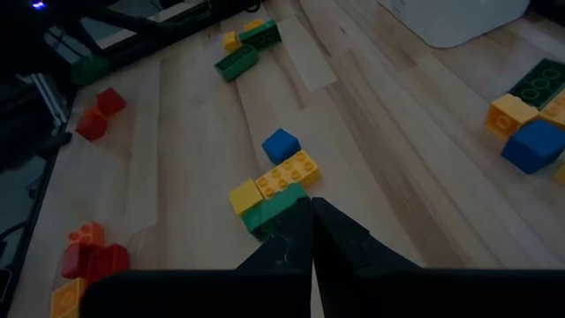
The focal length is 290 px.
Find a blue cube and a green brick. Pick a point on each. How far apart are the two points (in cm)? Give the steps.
Blue cube: at (281, 145), depth: about 31.2 cm
Green brick: at (236, 63), depth: about 44.1 cm
Difference in the image plane: about 15.2 cm
Depth difference = 44.1 - 31.2 = 12.9 cm
Total distance = sqrt(difference in the image plane^2 + depth difference^2) = sqrt(15.2^2 + 12.9^2) = 19.9 cm
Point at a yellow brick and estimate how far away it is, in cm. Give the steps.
Position in the image: (297, 170)
Edge pixels: (263, 196), (313, 162)
Span in the image = sqrt((313 - 263)^2 + (196 - 162)^2) = 60 px
True span: about 6.3 cm
Depth = focal length * true span / span in the image = 290 * 6.3 / 60 = 30.4 cm
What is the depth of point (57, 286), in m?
0.331
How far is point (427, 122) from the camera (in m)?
0.309
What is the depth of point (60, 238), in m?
0.373
